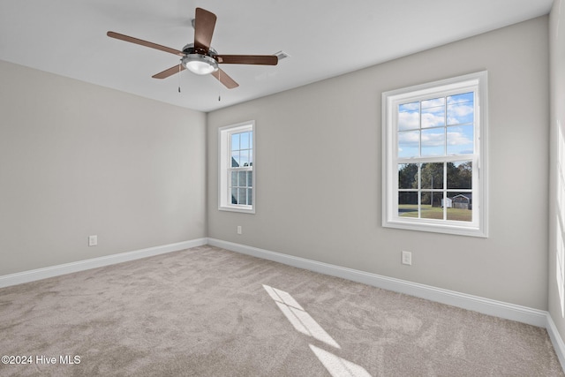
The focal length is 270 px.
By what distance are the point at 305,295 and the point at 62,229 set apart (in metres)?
3.22

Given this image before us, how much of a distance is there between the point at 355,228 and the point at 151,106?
369cm

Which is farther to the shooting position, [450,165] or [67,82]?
[67,82]

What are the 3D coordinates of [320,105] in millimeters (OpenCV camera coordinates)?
(508, -1099, 3619)

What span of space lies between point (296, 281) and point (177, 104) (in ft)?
11.7

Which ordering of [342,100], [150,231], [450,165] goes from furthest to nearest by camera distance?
[150,231] → [342,100] → [450,165]

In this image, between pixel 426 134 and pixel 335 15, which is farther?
pixel 426 134

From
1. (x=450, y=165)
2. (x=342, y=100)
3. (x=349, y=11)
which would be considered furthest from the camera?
(x=342, y=100)

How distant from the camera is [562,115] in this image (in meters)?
1.85

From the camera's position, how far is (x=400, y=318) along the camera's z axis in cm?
239

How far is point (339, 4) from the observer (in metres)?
2.12

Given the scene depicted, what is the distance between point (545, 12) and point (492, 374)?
8.98 ft

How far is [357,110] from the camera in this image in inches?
129

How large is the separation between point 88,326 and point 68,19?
8.43 ft

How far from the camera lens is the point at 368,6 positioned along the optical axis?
214cm

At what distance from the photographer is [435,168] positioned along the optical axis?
2.88 meters

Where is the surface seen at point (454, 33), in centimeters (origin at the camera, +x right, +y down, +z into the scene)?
(156, -141, 249)

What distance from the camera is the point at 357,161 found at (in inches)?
130

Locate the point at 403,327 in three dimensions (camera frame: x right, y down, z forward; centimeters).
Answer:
(100, 114, 224)

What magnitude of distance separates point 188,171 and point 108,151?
1.35 m

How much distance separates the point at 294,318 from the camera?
239cm

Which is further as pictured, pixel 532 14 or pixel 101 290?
pixel 101 290

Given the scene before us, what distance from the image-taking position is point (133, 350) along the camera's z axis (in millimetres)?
1914
